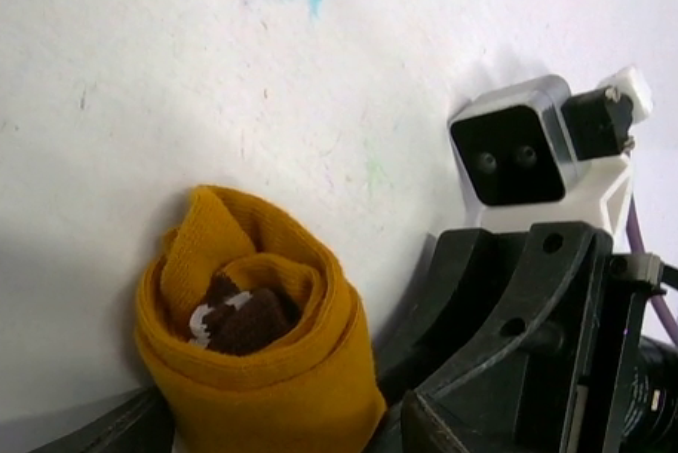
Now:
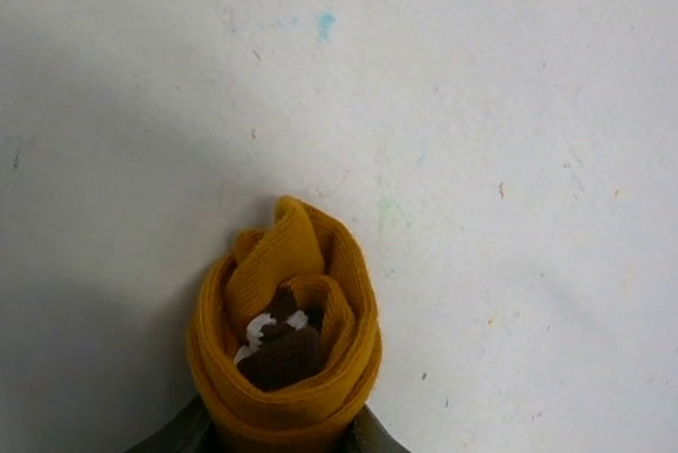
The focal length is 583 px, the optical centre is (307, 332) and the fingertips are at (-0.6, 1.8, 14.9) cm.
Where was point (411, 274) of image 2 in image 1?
[398, 230]
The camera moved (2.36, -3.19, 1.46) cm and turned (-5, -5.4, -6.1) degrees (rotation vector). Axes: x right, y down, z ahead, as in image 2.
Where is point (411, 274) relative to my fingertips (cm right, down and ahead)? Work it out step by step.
In image 1: (398, 230)
Lens distortion: small
Corrected for the turn = (398, 230) rotated by (5, 5.4, 6.1) degrees = (471, 188)
Shift in y = 188 - 274 = -86 px
Pixels from centre = 188 - 332 = -144 px
Depth = (focal length × move down - pixels from centre × move ahead) / shift = (583 × (-3.19) - (-144) × 1.46) / (-86) = (-1859.77 - (-210.24)) / (-86) = -1649.53 / (-86) = 19.2 cm
Right of the camera = (x - centre x) × depth / focal length = (411 - 307) × 19.2 / 583 = 3.4 cm
Down from the camera = (y - centre y) × depth / focal length = (274 - 332) × 19.2 / 583 = -1.9 cm
Offset = (right, down, depth) - fingertips = (3.4, -1.9, 19.2) - (-0.6, 1.8, 14.9) = (4.0, -3.7, 4.3) cm
Is that point where the fingertips would close? no
